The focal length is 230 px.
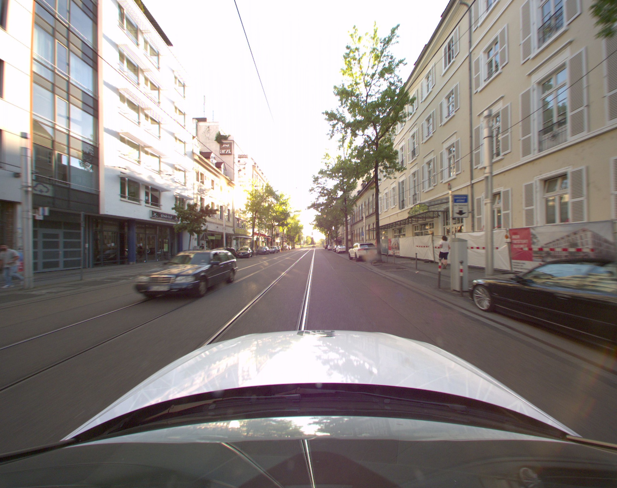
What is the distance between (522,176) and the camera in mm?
10130

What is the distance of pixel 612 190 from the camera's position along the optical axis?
702cm

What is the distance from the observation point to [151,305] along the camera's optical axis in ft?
20.1

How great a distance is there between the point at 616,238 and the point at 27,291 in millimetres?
18738

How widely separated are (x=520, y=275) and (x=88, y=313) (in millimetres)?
9417

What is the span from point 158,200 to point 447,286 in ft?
75.6

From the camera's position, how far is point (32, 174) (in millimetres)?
9103

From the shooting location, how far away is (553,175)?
350 inches

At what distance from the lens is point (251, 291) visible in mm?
7642

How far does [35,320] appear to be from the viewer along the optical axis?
16.3 ft

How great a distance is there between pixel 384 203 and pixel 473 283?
84.3 ft

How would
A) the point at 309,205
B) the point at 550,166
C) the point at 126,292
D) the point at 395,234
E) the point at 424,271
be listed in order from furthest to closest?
the point at 309,205 → the point at 395,234 → the point at 424,271 → the point at 550,166 → the point at 126,292

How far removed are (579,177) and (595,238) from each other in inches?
97.0

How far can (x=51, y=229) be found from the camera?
44.3 ft

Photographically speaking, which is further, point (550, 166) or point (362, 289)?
point (550, 166)

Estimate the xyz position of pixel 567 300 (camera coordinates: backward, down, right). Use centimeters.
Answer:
(-359, 88, 396)

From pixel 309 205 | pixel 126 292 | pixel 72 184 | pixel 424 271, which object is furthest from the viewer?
pixel 309 205

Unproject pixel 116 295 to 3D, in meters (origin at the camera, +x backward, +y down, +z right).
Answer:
(-7.37, 1.67, -6.26)

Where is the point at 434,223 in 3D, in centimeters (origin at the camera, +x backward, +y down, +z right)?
(-1739, -143, 917)

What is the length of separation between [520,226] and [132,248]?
2504 centimetres

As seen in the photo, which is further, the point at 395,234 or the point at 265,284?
the point at 395,234

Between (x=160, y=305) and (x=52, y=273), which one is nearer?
(x=160, y=305)

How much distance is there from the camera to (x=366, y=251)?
20257 millimetres
